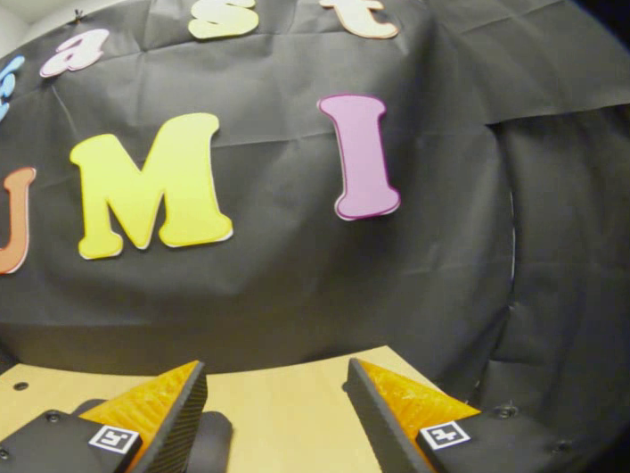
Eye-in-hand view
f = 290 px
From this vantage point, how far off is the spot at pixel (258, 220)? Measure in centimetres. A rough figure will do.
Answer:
Roughly 61 cm.
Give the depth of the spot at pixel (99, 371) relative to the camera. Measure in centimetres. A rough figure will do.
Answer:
It's about 54 cm away.
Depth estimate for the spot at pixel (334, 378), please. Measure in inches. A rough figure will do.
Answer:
I'd say 22 in.
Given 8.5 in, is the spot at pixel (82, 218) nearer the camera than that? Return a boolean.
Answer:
False
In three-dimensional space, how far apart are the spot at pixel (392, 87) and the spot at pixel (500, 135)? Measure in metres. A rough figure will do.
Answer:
~0.36 m
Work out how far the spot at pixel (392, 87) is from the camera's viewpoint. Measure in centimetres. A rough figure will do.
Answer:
About 67 cm.
